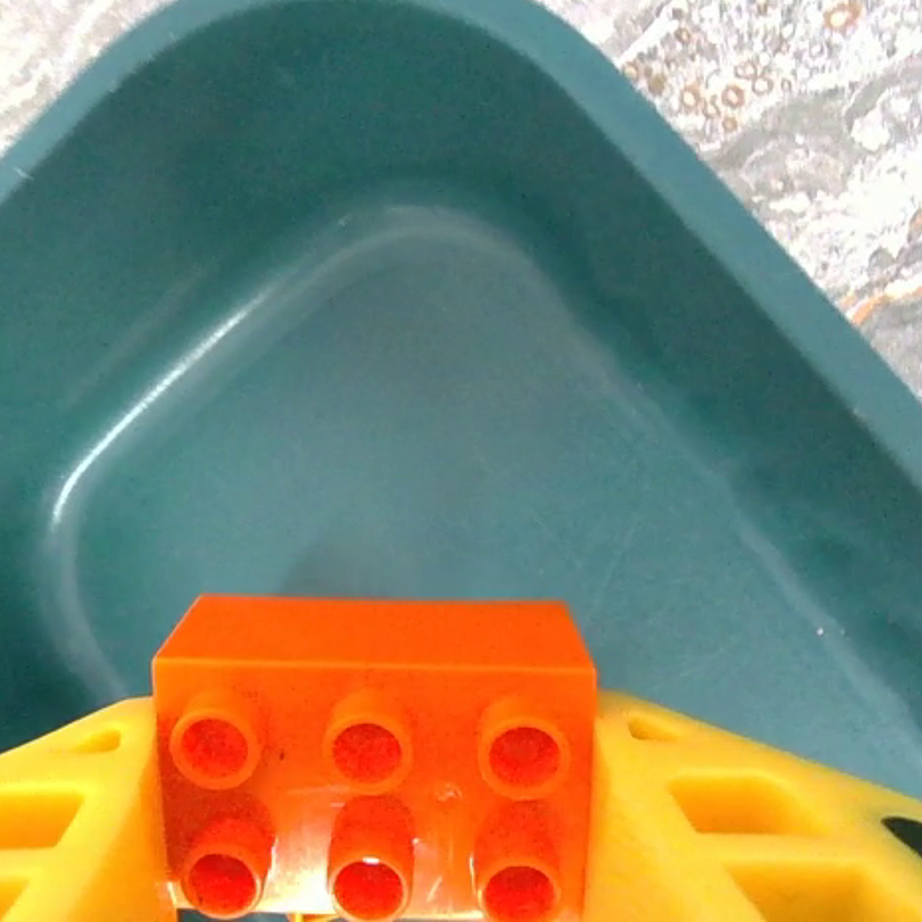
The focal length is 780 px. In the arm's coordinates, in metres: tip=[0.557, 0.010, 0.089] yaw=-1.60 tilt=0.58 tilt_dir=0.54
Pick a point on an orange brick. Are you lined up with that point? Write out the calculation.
Orange brick: at (373, 762)
Where the gripper would land: (374, 740)
Gap right in the picture: about 0.005 m
Gap up in the picture: about 0.003 m
Picture right, in the arm's axes = (cos(yaw), sin(yaw)) = (cos(-1.60), sin(-1.60)) = (-0.029, -1.000)
Picture up, in the arm's axes = (-sin(yaw), cos(yaw)) = (1.000, -0.029)
Move = gap right * picture right + gap up * picture up = 0.005 * (-0.029, -1.000) + 0.003 * (1.000, -0.029) = (0.003, -0.005) m
New position = tip + move = (0.557, 0.010) + (0.003, -0.005) = (0.560, 0.005) m
Length of the move = sqrt(0.003^2 + (-0.005)^2) = 0.006 m
Lined up (within 0.02 m)? 0.006 < 0.02, so yes
